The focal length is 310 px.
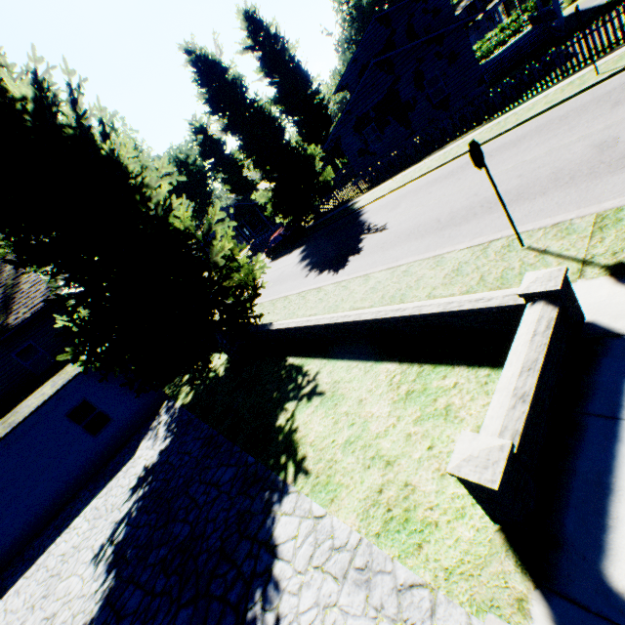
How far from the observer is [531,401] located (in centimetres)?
312

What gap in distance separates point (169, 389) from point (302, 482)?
41.9 feet

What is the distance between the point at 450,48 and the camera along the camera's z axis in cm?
1978

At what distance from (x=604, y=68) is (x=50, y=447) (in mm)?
24963

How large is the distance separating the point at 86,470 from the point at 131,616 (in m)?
9.85

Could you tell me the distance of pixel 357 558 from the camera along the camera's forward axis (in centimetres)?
378

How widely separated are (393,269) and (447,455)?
6.24 m

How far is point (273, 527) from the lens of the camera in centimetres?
493

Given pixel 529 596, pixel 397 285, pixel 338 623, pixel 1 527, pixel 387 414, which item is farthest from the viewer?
pixel 1 527

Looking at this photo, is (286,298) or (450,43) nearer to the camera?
(286,298)

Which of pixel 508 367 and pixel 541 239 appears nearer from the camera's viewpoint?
pixel 508 367

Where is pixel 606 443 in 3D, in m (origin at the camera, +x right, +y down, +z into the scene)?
(2.85, 1.27, 3.02)

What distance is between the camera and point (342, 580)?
370 cm

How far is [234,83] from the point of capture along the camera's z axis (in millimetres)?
24047

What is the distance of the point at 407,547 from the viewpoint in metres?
3.53

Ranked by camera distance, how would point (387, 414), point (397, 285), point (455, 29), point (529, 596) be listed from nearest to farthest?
point (529, 596) < point (387, 414) < point (397, 285) < point (455, 29)

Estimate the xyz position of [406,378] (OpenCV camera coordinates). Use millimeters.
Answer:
(1690, 1182, 5605)

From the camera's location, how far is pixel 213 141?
50438mm

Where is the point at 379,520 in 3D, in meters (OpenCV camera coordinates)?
(0.85, 2.63, 3.97)

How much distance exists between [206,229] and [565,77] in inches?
637

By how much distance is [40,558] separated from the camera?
32.3 ft

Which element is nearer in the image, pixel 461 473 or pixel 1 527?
pixel 461 473

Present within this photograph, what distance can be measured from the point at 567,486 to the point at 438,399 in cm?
192
